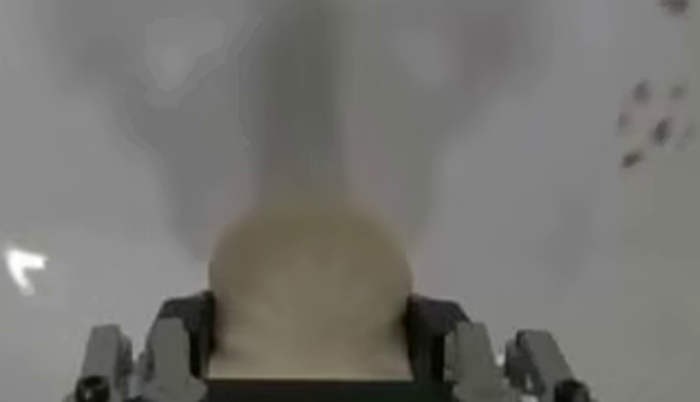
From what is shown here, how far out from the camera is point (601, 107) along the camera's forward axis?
1.022 ft

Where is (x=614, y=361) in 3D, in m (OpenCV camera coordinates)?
(0.115, 0.069, 0.338)

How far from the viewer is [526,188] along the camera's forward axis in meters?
0.310

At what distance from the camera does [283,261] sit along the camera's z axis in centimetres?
22.9

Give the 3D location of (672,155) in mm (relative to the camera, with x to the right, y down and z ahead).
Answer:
(140, -21, 332)

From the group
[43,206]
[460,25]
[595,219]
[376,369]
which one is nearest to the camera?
[376,369]

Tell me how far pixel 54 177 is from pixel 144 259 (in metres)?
0.046

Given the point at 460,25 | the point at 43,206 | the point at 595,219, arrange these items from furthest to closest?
the point at 595,219, the point at 460,25, the point at 43,206

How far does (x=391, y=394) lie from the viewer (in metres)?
0.164

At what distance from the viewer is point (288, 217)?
0.771 feet

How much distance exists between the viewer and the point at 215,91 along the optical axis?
0.272 meters

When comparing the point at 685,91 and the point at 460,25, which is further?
the point at 685,91

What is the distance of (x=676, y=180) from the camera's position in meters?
0.334

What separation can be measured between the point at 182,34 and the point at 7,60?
0.064m

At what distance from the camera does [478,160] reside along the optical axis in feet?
0.995

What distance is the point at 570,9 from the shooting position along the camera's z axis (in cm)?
29.8

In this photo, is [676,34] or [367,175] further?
[676,34]

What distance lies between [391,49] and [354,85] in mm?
21

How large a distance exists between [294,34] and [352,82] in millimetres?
30

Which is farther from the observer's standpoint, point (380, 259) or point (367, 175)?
point (367, 175)

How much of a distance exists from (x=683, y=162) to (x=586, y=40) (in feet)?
0.247

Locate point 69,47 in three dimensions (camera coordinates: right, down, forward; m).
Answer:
(-0.104, -0.056, 0.254)
